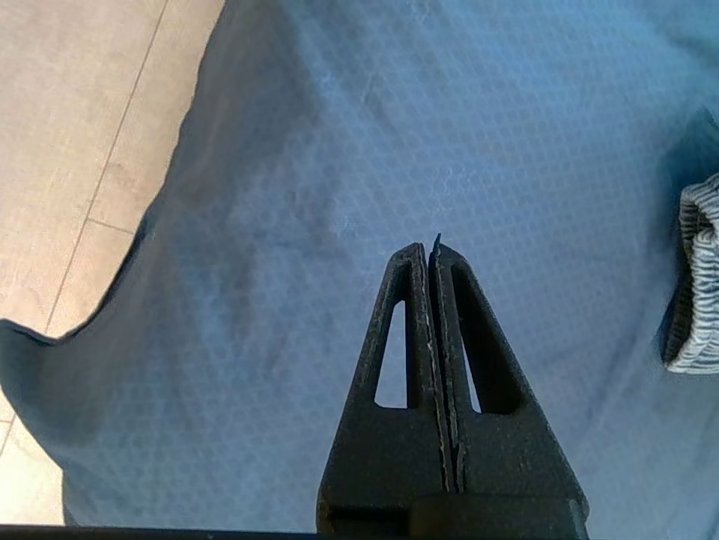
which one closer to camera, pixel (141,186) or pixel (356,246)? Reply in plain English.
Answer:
Pretty sure it's pixel (356,246).
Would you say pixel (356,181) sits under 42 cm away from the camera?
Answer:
Yes
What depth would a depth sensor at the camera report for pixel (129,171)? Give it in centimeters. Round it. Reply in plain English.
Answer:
Approximately 66 cm.
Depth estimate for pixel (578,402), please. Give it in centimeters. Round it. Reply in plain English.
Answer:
About 28 cm.
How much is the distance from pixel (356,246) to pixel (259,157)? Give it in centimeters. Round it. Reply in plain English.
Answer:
~6 cm
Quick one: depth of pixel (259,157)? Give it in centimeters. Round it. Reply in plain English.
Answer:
About 22 cm.
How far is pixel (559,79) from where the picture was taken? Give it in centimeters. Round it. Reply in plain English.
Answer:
Its depth is about 24 cm.
